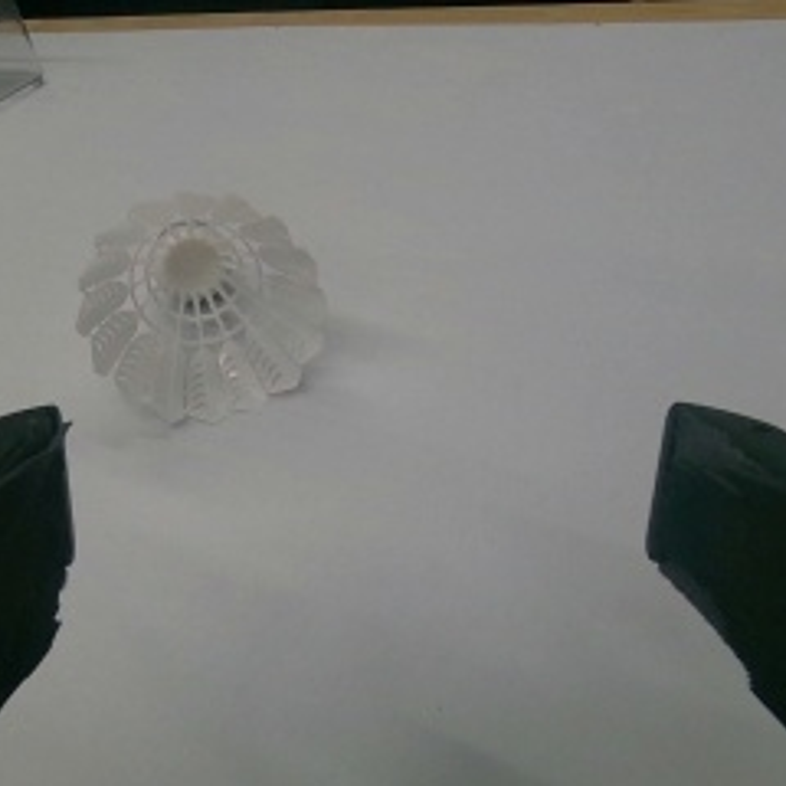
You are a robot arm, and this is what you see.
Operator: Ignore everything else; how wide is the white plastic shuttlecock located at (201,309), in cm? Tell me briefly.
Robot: Just about 6.2 centimetres.
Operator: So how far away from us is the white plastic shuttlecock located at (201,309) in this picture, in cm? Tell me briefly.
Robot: It's roughly 19.3 centimetres from the lens.
